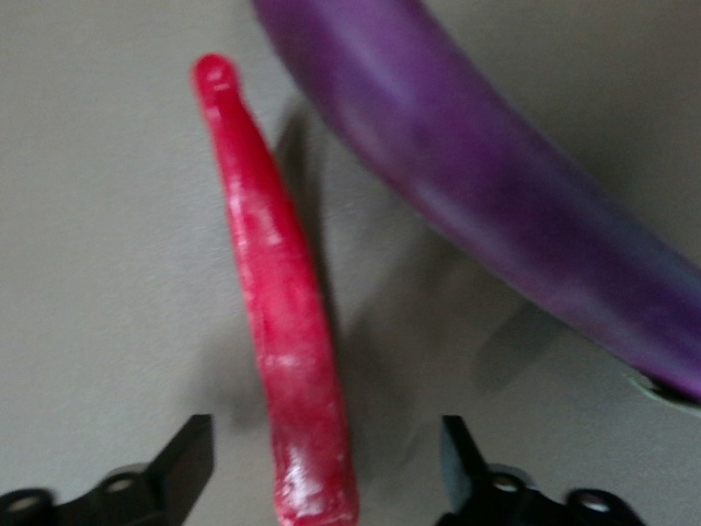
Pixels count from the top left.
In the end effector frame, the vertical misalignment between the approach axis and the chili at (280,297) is 5.6 cm up.
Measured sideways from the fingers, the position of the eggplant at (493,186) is 4.6 cm to the right.
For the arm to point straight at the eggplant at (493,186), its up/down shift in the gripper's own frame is 8.7 cm up.
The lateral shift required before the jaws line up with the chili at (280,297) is 1.2 cm to the left.
